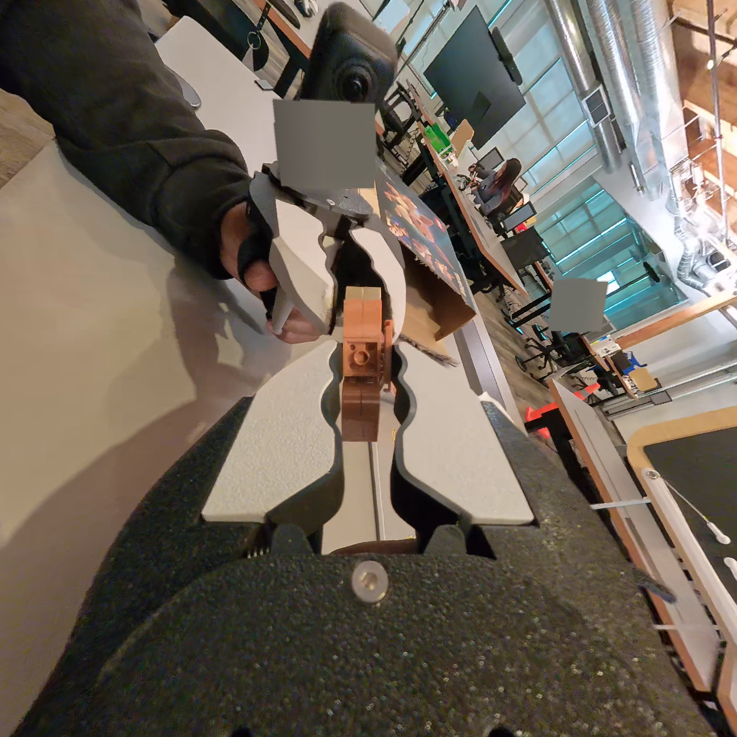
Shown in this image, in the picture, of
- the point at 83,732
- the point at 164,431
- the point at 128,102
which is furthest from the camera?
the point at 128,102

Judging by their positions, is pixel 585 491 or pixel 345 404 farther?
pixel 585 491

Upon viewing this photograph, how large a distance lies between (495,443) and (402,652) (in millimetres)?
51

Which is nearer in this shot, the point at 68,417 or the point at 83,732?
the point at 83,732

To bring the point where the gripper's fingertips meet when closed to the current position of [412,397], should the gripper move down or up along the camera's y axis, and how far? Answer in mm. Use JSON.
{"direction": "down", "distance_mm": 18}

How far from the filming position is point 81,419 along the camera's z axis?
0.560ft

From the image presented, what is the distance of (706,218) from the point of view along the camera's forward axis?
4.54m

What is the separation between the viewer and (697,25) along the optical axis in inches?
129.48

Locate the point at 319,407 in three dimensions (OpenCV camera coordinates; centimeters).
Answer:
(-1.5, 1.2, 9.1)

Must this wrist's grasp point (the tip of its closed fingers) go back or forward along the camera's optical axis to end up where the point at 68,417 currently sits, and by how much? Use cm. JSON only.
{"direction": "forward", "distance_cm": 2.3}

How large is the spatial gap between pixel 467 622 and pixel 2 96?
1.88 meters

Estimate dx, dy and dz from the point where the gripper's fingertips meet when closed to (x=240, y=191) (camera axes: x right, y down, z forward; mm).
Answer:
(-102, -131, 103)

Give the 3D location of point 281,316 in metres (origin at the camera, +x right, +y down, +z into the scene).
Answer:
(-0.050, -0.030, 0.176)

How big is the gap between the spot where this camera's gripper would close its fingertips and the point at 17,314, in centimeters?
19.9

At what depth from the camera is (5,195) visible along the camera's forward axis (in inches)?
7.74

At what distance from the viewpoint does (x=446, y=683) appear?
4.0cm

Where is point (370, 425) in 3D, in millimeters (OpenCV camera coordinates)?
(1, 25, 133)

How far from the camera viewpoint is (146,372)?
0.20 meters

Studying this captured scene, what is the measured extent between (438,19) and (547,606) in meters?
6.02

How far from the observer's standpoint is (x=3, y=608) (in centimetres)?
12.6

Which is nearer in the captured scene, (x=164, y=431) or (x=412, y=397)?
(x=412, y=397)

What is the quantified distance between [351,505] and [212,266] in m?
0.24

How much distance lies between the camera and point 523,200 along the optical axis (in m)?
3.59

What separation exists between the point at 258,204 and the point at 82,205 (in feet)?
0.55

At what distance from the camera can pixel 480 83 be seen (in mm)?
4099

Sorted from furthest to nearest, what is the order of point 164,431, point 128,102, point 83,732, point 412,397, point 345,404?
1. point 128,102
2. point 164,431
3. point 345,404
4. point 412,397
5. point 83,732

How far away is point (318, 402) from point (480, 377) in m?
0.57
